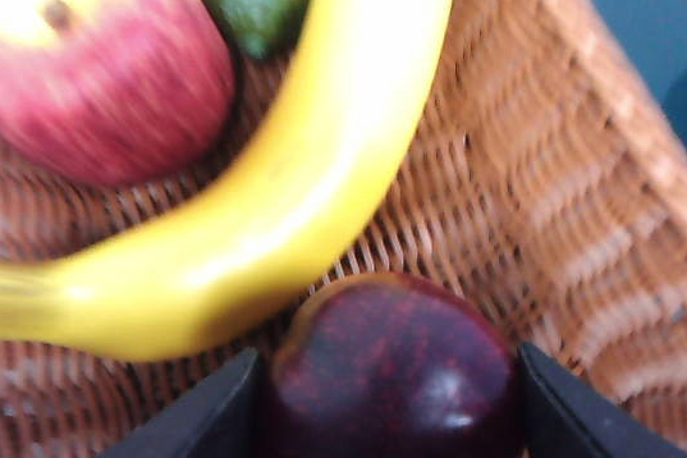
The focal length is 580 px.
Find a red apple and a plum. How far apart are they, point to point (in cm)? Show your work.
Red apple: pixel (92, 51), depth: about 14.3 cm
Plum: pixel (392, 401), depth: about 9.4 cm
Difference in the image plane: about 10.2 cm
Depth difference = 14.3 - 9.4 = 4.9 cm
Straight-line distance = sqrt(difference in the image plane^2 + depth difference^2) = sqrt(10.2^2 + 4.9^2) = 11.3 cm
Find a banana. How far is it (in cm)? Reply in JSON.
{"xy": [292, 159], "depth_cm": 15.8}
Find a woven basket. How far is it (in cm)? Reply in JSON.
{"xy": [586, 236], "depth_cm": 16.9}
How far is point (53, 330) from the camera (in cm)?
13.0
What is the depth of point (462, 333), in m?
0.10
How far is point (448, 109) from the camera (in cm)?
21.1
